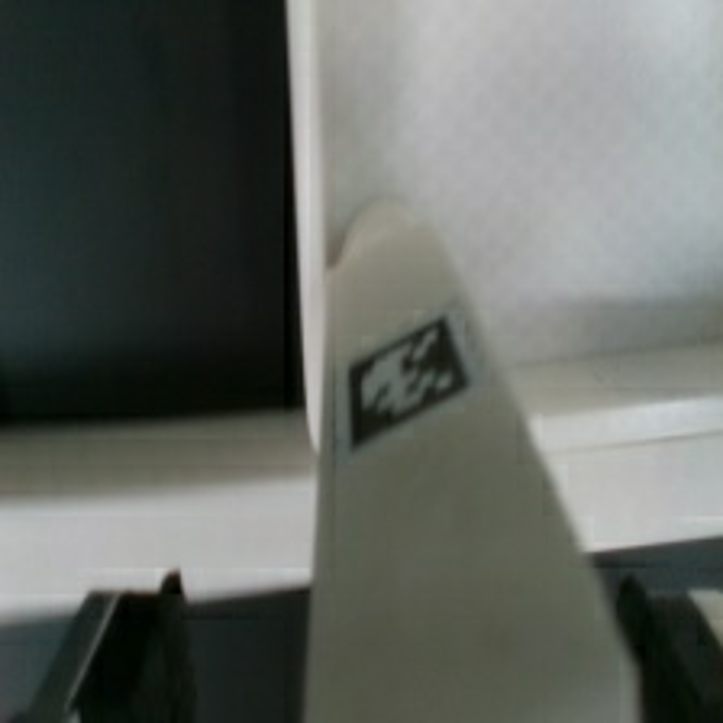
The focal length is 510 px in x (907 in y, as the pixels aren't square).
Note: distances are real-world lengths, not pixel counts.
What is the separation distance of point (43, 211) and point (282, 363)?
8.1 centimetres

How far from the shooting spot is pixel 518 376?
6.81 inches

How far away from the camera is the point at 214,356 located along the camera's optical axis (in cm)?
17.6

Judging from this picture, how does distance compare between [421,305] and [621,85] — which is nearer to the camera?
[421,305]

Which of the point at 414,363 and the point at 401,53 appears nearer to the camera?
the point at 414,363

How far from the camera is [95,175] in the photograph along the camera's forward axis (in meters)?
0.164

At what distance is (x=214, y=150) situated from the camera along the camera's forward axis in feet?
0.536

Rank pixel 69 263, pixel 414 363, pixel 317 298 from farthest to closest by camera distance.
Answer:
pixel 69 263 → pixel 317 298 → pixel 414 363

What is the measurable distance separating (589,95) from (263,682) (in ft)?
0.547

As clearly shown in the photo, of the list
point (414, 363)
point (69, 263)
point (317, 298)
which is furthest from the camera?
point (69, 263)

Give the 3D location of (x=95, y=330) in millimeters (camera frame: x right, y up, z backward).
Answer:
(-92, 5, -173)

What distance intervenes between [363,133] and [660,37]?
3.70 inches

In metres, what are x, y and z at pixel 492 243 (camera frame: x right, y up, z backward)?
(0.042, 0.021, -0.170)

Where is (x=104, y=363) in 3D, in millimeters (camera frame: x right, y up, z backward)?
(-89, -1, -175)

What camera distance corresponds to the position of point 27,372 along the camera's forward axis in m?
0.175

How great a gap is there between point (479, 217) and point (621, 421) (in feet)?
0.183

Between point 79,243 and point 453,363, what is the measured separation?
5.26 inches

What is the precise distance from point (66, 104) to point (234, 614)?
0.373 ft

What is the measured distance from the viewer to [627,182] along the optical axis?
16.7cm

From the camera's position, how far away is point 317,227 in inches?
5.58

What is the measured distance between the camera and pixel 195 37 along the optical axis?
0.157 m

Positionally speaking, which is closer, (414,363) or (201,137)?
(414,363)

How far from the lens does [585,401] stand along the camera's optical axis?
0.159 metres
